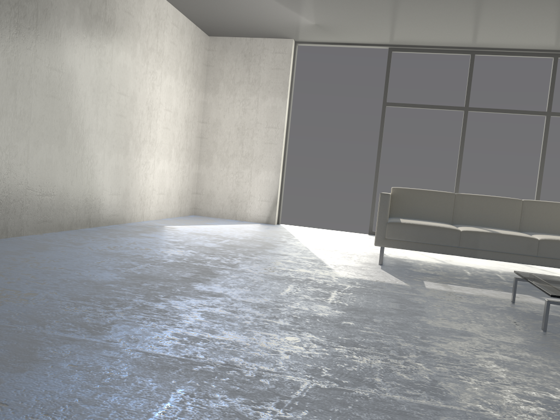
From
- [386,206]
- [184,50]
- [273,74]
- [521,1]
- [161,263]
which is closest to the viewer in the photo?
[161,263]

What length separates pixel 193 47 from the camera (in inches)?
247

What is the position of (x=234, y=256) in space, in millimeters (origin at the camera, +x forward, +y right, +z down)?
(3699, -348, 357)

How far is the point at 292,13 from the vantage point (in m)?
5.50

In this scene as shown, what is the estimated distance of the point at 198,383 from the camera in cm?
142

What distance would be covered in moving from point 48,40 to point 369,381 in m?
3.53

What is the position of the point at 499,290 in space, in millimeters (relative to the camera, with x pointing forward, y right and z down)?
(3365, 1524, 560)

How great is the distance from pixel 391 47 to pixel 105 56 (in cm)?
366

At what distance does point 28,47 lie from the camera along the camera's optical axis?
3.54 m

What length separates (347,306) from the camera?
251 centimetres

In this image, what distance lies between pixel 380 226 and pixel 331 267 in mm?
610

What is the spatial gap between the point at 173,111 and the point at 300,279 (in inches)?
141

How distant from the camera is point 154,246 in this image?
382cm

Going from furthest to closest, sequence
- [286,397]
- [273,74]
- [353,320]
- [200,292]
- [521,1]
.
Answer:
[273,74], [521,1], [200,292], [353,320], [286,397]

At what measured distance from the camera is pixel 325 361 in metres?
1.70

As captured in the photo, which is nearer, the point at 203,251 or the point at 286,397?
the point at 286,397

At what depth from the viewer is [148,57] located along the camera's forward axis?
5.21 meters

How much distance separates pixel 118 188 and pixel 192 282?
2572 mm

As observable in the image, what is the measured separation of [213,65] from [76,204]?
325 centimetres

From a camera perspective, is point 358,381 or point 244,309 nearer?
point 358,381

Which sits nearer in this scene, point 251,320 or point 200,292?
point 251,320

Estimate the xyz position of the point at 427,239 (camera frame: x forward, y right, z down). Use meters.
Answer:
(3.88, 1.18, 0.24)

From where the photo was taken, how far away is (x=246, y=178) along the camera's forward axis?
263 inches
